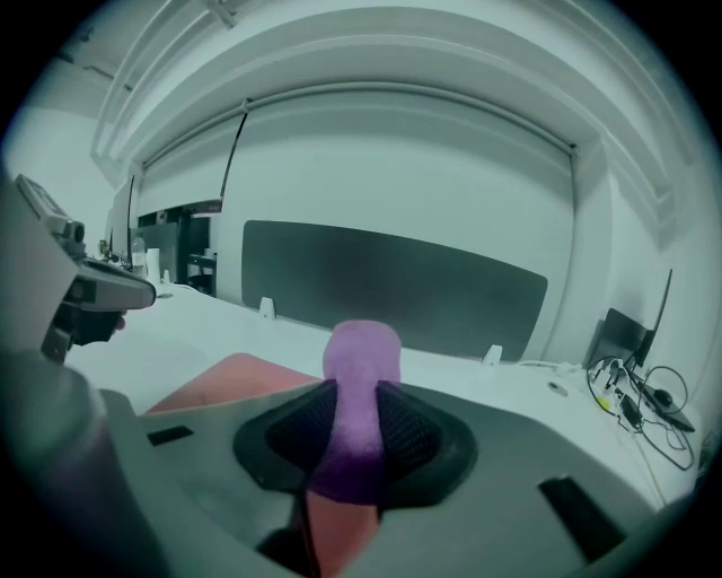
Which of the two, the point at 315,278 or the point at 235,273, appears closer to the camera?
the point at 315,278

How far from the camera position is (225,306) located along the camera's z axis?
431 mm

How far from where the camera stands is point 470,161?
493mm

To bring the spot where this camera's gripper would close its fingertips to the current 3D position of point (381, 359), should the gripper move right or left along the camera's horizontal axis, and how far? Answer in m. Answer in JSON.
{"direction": "right", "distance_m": 0.022}

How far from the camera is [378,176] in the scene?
0.56 meters

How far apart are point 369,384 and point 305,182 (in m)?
0.76

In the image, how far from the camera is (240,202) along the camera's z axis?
661 millimetres

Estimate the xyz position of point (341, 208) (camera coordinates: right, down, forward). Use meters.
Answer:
(-0.077, -0.329, 0.607)

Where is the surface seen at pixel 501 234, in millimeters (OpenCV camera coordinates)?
(541, -232, 528)

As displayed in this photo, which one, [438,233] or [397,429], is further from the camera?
[438,233]

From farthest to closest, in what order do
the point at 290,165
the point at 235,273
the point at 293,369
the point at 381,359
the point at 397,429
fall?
the point at 235,273, the point at 290,165, the point at 293,369, the point at 381,359, the point at 397,429

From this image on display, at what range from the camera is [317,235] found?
0.35m

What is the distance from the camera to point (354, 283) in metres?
0.37

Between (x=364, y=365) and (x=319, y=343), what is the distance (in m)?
0.27

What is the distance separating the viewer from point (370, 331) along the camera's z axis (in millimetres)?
134

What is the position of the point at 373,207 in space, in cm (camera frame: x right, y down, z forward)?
(4.6, -32.3, 58.9)

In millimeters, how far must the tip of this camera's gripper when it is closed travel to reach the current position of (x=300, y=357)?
232

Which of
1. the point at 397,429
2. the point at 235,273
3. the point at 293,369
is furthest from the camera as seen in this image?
the point at 235,273

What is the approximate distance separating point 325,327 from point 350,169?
1.935ft

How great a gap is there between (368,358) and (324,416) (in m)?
0.05

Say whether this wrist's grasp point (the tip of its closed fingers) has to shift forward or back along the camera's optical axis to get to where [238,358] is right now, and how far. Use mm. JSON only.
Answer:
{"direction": "forward", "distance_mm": 142}

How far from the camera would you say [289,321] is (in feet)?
1.40

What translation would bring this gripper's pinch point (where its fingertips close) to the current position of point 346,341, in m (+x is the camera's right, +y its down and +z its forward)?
(-0.004, -0.017, 0.019)

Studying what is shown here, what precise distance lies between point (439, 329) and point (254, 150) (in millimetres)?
1075

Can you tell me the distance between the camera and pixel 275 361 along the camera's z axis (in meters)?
0.27

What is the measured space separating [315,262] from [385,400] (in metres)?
0.33

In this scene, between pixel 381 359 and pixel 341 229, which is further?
pixel 341 229
